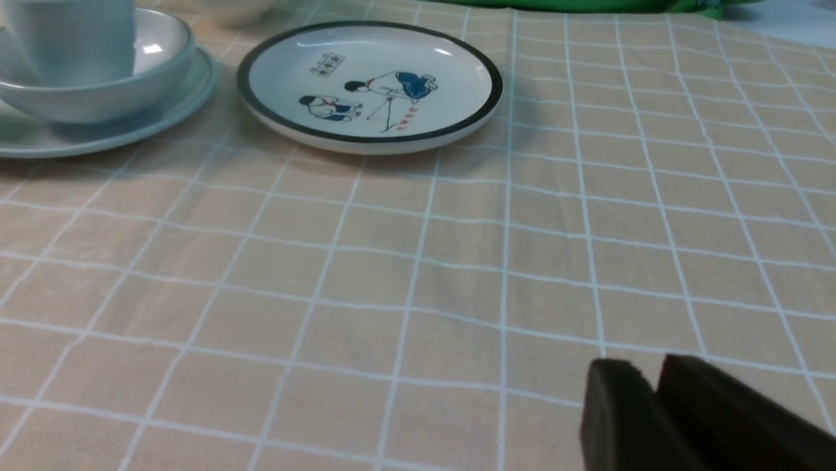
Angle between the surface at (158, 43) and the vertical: 36°
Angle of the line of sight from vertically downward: 48°
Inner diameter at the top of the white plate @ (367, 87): 18 cm
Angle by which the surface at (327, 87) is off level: 1°
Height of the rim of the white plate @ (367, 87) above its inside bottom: 2 cm
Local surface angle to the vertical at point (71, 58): 4°
